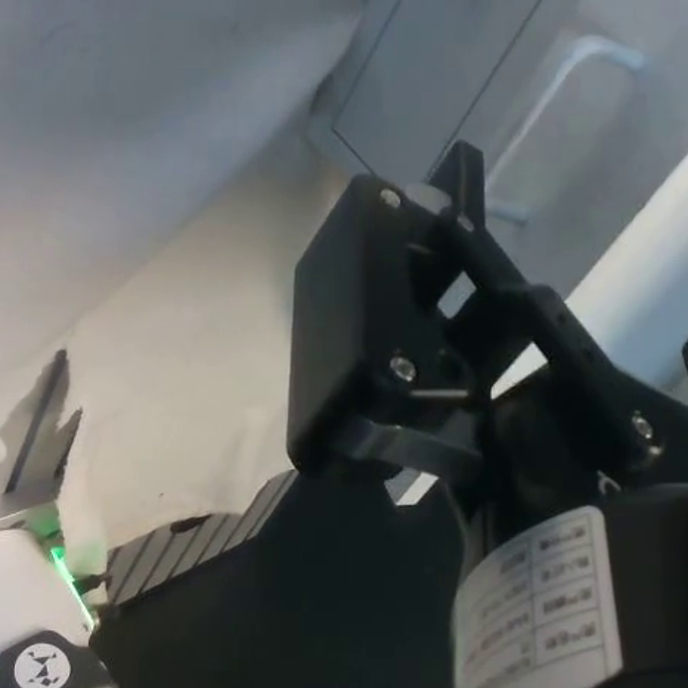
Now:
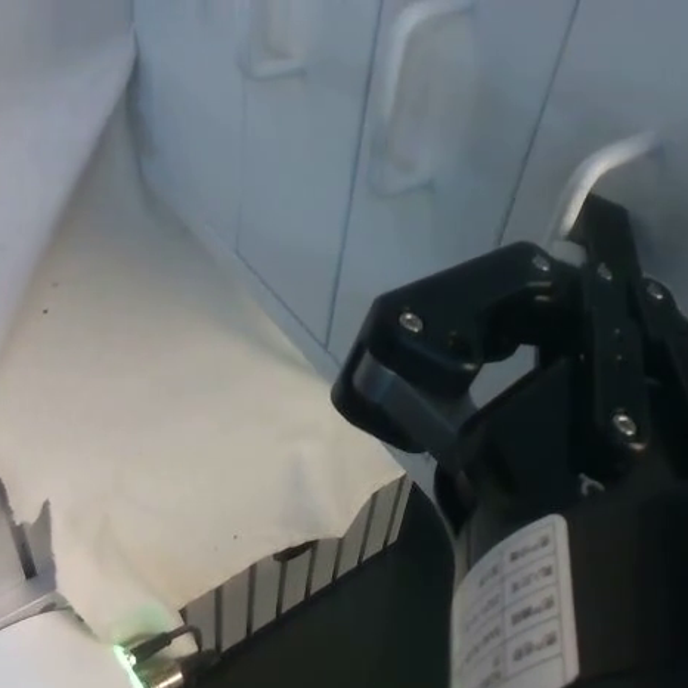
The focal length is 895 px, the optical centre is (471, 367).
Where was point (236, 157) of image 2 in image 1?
[450, 133]
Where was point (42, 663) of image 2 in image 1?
[12, 576]
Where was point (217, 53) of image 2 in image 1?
[469, 53]
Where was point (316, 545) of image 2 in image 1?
[205, 522]
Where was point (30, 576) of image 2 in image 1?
[8, 491]
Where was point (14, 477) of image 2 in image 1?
[75, 377]
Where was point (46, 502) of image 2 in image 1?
[79, 411]
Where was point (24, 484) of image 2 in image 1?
[77, 387]
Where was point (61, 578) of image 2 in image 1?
[63, 488]
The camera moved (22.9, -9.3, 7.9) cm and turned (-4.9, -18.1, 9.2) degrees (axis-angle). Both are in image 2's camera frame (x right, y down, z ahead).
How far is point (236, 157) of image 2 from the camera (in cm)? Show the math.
Same point in image 1: (450, 133)
Lens distortion: small
Corrected for the turn = (450, 133) rotated by (4.9, 18.1, -9.2) degrees = (696, 22)
Shift in x = 696 − 236 = 460 px
Pixels from centre = 696 − 471 = 225 px
Depth = (focal length × move right − pixels from centre × move ahead) / shift = (895 × 22.9 − 225 × 7.9) / 460 = (20495.5 − 1777.5) / 460 = 18718 / 460 = 40.7 cm
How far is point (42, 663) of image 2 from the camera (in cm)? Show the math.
Same point in image 1: (12, 576)
Lens distortion: small
Corrected for the turn = (12, 576) rotated by (4.9, 18.1, -9.2) degrees = (360, 522)
Shift in x = 360 − 42 = 318 px
Pixels from centre = 360 − 471 = -111 px
Depth = (focal length × move right − pixels from centre × move ahead) / shift = (895 × 22.9 − (-111) × 7.9) / 318 = (20495.5 − (-876.9)) / 318 = 21372.4 / 318 = 67.2 cm
